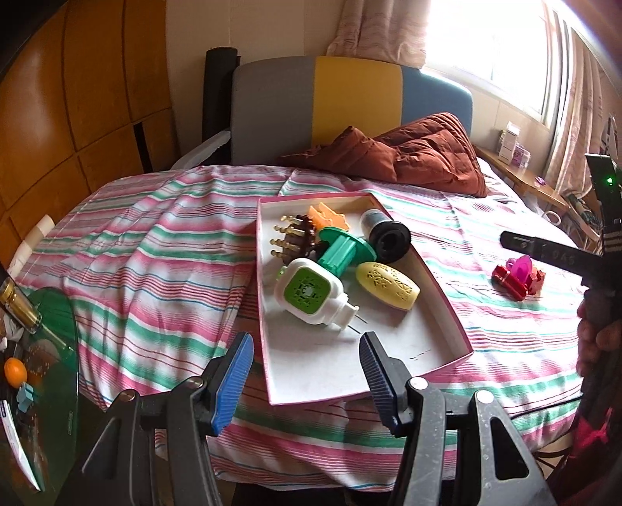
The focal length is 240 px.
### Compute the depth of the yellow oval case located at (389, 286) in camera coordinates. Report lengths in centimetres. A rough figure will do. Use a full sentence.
Looking through the camera, the yellow oval case located at (389, 286) is about 23 centimetres away.

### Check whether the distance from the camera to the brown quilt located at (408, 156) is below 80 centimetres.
Yes

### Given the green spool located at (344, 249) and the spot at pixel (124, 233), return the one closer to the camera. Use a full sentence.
Looking at the green spool located at (344, 249) and the spot at pixel (124, 233), what sits nearer the lens is the green spool located at (344, 249).

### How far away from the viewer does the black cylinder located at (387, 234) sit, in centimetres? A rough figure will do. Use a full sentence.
From the look of it, the black cylinder located at (387, 234) is 27 centimetres from the camera.

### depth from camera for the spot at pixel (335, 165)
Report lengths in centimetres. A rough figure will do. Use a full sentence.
From the lens, the spot at pixel (335, 165) is about 47 centimetres away.

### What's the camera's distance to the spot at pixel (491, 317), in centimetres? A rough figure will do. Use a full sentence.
The picture puts the spot at pixel (491, 317) at a depth of 24 centimetres.

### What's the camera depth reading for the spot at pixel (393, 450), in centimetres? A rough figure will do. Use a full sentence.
The estimated depth of the spot at pixel (393, 450) from the camera is 15 centimetres.

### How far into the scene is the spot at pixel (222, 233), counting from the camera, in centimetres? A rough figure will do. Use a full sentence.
Along the camera's viewing axis, the spot at pixel (222, 233) is 34 centimetres out.

